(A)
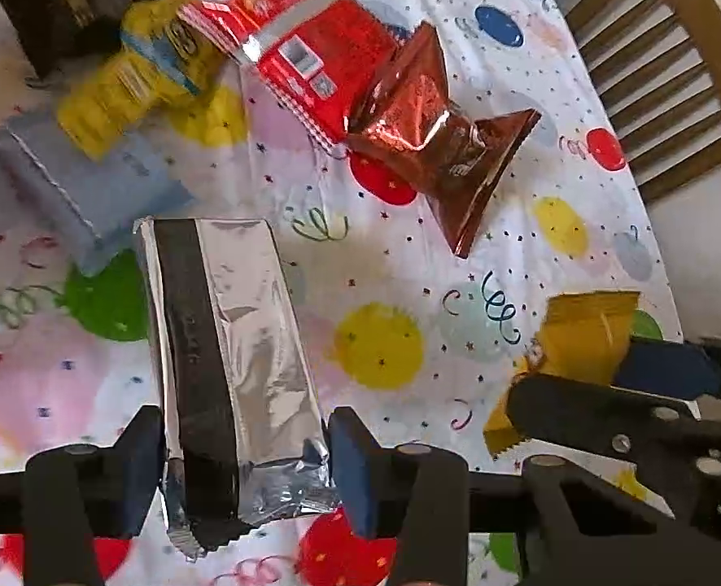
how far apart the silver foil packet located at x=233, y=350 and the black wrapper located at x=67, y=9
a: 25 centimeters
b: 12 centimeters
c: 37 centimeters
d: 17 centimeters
d
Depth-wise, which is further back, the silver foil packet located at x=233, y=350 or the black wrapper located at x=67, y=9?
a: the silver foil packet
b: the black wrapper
b
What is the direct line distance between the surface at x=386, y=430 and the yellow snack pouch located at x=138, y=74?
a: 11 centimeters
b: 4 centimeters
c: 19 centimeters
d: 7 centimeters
c
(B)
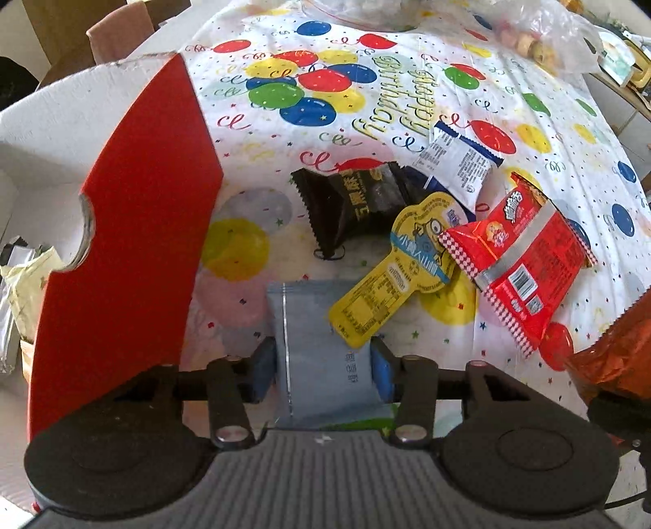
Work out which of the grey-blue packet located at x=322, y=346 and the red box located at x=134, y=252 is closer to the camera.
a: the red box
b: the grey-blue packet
a
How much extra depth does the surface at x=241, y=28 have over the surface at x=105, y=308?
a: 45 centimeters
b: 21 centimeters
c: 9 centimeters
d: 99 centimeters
b
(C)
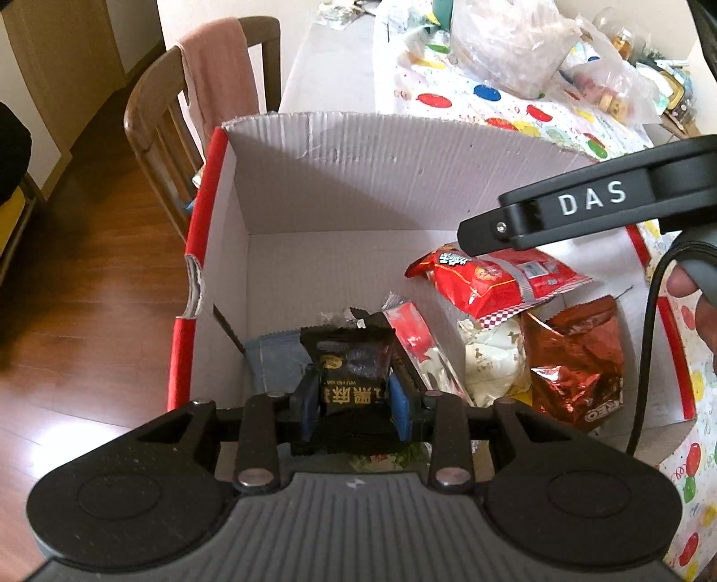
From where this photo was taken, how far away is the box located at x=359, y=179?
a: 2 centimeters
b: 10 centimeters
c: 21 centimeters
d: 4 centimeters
c
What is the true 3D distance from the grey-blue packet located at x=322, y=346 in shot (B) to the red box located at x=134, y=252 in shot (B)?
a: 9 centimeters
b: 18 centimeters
a
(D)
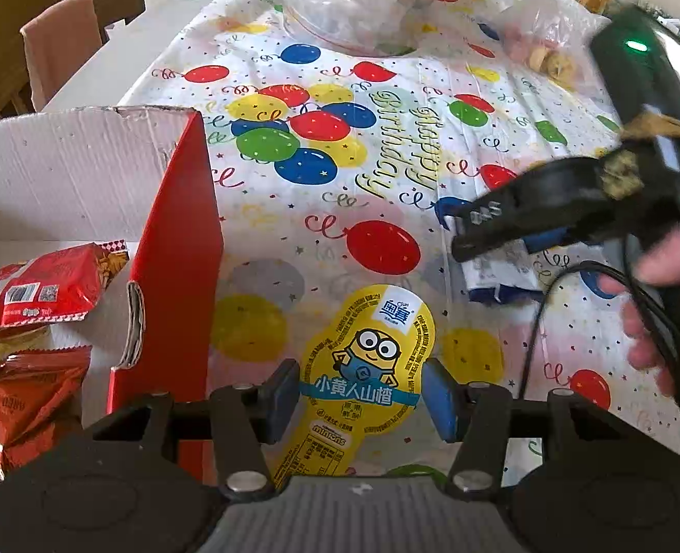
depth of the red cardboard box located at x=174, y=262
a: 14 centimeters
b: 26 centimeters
a
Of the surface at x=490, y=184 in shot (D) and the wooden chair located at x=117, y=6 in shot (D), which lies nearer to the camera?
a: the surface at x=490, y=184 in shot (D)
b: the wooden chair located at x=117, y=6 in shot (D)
a
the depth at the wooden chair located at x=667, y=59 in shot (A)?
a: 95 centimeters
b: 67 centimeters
a
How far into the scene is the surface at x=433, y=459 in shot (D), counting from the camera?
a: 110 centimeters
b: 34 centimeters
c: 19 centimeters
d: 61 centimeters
c
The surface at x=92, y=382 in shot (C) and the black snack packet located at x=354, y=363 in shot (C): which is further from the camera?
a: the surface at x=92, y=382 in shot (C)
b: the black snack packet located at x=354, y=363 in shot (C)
a
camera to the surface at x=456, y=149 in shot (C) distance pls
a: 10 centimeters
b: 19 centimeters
b
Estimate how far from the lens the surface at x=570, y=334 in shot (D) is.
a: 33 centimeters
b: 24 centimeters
b
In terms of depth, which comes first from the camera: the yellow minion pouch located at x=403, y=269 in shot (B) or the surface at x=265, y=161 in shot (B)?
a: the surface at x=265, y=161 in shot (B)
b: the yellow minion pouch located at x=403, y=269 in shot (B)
b
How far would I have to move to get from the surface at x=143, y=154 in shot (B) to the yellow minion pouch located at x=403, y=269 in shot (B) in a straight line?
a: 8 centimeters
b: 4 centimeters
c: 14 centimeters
c
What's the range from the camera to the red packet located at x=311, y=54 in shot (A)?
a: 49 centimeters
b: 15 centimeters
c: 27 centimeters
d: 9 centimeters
c
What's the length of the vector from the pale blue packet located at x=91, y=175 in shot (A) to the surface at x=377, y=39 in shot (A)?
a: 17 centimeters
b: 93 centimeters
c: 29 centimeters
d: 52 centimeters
a
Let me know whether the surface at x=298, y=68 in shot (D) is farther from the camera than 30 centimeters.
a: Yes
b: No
a
